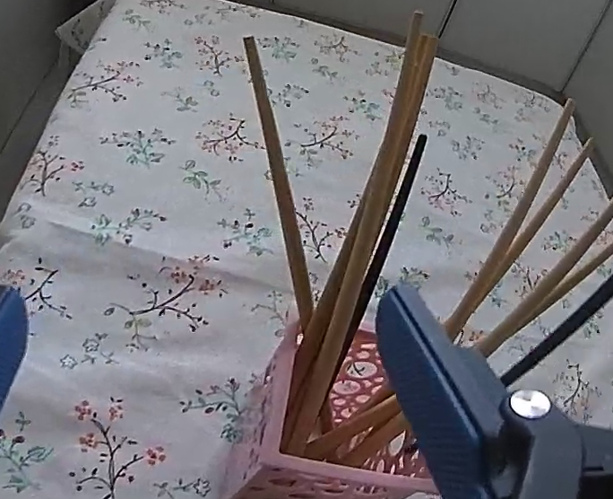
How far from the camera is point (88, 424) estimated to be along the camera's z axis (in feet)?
0.88

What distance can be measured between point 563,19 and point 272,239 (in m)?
1.14

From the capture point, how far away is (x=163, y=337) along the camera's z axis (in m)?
0.32

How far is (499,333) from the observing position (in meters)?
0.22

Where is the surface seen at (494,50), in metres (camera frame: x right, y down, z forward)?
(0.471, -0.454, 1.224)

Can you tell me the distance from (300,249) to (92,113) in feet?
0.89

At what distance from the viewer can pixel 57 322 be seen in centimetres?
29.7

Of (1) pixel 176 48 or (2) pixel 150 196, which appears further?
(1) pixel 176 48

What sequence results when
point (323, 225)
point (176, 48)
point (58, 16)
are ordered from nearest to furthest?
point (323, 225) < point (176, 48) < point (58, 16)

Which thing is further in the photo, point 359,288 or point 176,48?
point 176,48

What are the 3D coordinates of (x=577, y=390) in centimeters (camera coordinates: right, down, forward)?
(21.8, 11.8, 39.2)

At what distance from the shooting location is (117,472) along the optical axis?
10.16 inches

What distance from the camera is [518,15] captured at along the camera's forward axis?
3.770ft

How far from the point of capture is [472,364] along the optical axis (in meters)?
0.09

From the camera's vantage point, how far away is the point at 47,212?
1.105ft

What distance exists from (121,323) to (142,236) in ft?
0.22

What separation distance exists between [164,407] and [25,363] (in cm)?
8.0
